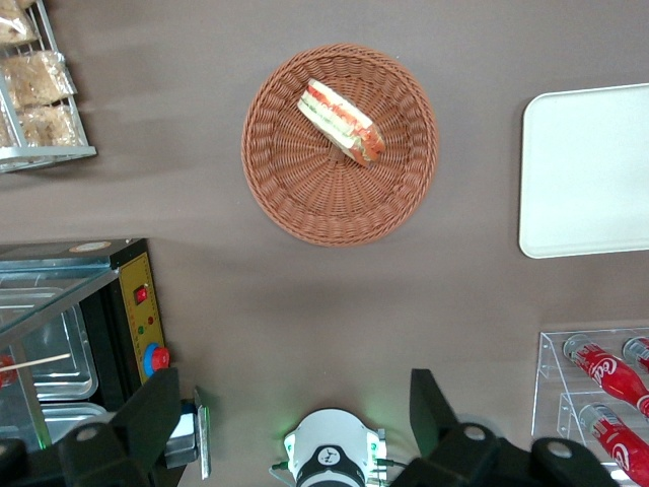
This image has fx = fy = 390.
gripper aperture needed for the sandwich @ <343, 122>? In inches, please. 2.1 in
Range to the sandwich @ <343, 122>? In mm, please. 519 mm
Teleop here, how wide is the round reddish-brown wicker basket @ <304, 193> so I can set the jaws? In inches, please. 11.4 in
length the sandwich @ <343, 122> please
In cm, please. 14.5 cm
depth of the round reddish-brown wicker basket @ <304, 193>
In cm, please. 64.6 cm
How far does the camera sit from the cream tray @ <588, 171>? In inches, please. 25.0 in
